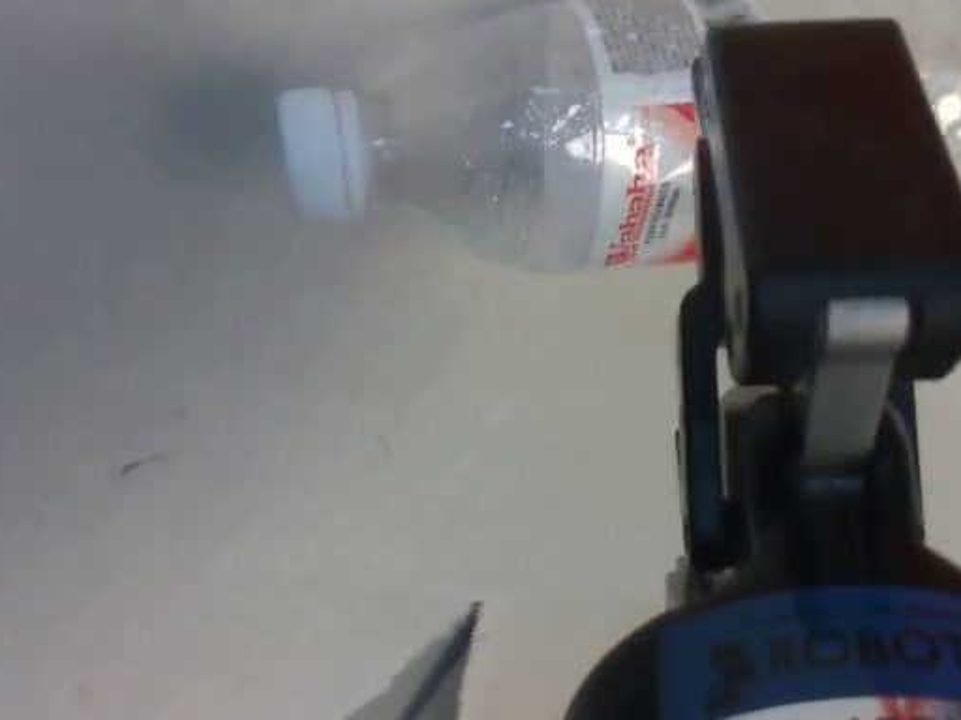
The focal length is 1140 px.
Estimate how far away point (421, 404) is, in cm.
39.5
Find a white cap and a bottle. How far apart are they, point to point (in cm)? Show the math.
White cap: at (329, 160), depth: about 27.4 cm
Bottle: at (545, 132), depth: about 27.2 cm
Offset in the image plane: about 5.2 cm
Depth offset = 27.4 - 27.2 = 0.2 cm
Distance = sqrt(offset in the image plane^2 + depth offset^2) = sqrt(5.2^2 + 0.2^2) = 5.2 cm
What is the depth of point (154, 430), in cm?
37.3
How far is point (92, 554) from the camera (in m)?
0.403
